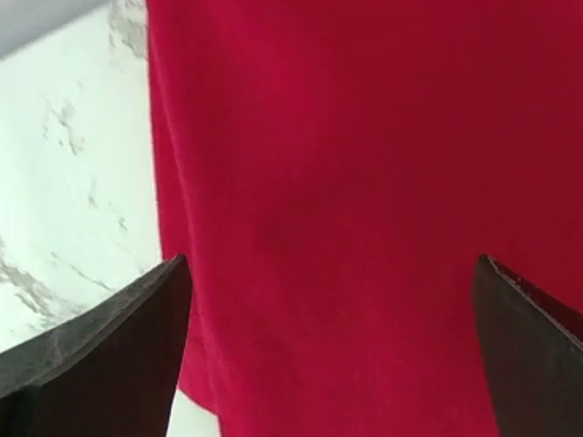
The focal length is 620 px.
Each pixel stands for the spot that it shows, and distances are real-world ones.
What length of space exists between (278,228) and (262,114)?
34 mm

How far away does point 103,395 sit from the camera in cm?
9.9

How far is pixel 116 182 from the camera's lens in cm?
22.9

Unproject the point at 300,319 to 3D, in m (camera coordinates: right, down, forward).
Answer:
(0.003, 0.029, 0.183)

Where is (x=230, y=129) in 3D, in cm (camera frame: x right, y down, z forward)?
(-1.8, -2.7, 18.6)

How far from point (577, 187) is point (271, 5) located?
4.19 inches

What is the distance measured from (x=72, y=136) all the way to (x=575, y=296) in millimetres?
182

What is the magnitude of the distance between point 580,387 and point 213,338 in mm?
117

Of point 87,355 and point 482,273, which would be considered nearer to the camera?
point 87,355

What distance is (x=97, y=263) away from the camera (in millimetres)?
231

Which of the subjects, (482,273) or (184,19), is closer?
(482,273)

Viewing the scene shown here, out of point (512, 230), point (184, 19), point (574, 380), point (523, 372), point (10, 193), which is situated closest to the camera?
point (574, 380)

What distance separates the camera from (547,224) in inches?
6.70

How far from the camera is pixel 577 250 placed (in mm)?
168

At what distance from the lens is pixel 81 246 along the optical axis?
0.234 m

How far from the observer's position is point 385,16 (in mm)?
185

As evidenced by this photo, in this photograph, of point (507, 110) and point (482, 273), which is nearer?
point (482, 273)

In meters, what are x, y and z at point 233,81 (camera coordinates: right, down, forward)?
(-0.017, -0.042, 0.189)

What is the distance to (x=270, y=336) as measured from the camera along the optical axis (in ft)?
0.597

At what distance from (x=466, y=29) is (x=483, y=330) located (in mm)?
93

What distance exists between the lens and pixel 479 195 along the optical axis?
0.175 meters

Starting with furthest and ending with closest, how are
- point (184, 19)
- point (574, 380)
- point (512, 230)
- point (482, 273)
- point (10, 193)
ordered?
1. point (10, 193)
2. point (184, 19)
3. point (512, 230)
4. point (482, 273)
5. point (574, 380)

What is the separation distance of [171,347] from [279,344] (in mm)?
52
